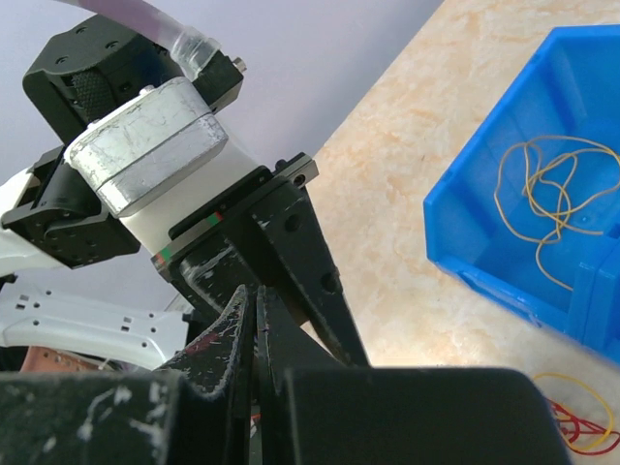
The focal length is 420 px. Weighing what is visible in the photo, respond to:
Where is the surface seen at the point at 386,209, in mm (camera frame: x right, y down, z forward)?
(102, -31, 585)

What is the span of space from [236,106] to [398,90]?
0.874ft

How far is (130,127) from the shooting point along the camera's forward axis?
0.128 m

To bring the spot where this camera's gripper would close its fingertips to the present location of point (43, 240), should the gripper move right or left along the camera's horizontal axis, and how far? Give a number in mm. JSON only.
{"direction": "left", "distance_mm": 150}

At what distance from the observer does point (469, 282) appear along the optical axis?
1.356 ft

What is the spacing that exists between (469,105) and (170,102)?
1.766 ft

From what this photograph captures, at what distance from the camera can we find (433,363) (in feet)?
1.437

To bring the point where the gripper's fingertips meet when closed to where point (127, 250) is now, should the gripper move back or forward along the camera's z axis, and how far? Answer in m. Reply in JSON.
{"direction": "forward", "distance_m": 0.103}

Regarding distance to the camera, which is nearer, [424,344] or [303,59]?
[424,344]

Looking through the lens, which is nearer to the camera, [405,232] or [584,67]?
[584,67]

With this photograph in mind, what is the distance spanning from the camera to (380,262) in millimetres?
547

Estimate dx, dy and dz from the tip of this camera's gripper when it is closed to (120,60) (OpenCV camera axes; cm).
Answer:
(-6.4, -9.6, 2.6)

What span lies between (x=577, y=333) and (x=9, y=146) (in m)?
0.701

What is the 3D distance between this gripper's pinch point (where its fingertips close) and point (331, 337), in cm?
4.8

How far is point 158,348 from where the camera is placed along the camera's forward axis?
0.434 meters

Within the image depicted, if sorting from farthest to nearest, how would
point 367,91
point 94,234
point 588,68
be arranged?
1. point 367,91
2. point 588,68
3. point 94,234

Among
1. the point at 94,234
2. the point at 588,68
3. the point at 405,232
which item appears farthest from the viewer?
the point at 405,232

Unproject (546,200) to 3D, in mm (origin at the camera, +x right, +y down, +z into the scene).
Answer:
(238, -33, 445)

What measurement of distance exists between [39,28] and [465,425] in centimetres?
68.5

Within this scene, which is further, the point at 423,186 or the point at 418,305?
the point at 423,186

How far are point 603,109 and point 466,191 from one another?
168 millimetres

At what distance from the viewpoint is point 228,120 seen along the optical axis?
70.2cm

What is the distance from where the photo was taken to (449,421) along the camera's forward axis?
1.27 inches

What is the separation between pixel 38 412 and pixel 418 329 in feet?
1.536

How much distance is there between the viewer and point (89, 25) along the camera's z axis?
194 mm

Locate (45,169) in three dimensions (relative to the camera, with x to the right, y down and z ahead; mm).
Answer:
(-178, -43, 264)

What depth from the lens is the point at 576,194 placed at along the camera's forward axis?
1.415 ft
